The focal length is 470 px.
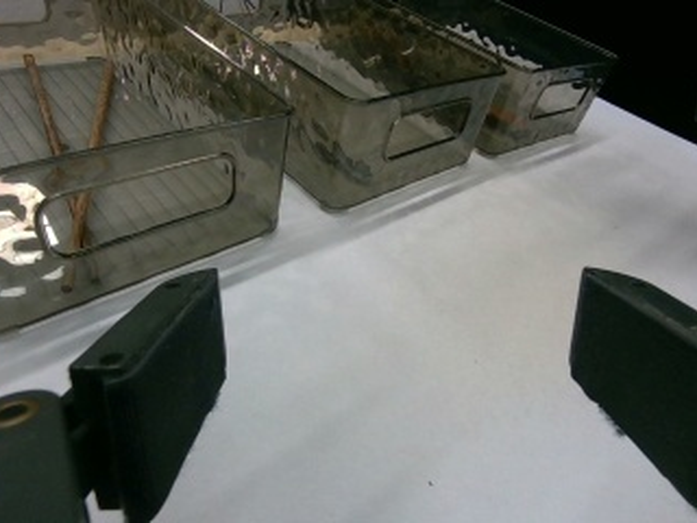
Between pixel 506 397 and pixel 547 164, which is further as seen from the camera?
pixel 547 164

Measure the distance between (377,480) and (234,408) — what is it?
0.210 ft

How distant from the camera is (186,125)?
0.326 metres

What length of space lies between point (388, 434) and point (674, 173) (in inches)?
16.64

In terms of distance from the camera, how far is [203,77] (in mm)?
285

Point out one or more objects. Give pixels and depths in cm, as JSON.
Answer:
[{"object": "chopsticks", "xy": [101, 112], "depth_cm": 32.6}]

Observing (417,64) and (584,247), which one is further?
(417,64)

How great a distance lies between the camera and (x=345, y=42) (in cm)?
46.5

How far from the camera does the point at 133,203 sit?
0.270 m

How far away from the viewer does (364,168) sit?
0.289 metres

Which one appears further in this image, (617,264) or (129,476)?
(617,264)

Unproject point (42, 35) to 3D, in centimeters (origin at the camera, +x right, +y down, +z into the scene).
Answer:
(-23.3, -17.2, 36.4)

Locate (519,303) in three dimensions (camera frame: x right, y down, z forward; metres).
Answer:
(0.099, 0.025, 0.271)

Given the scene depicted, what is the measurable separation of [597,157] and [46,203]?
1.459 ft

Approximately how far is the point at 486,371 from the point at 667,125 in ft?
1.962

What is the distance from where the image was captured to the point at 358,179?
29.2 centimetres

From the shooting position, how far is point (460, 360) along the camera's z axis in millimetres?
232

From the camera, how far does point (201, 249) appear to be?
0.803ft
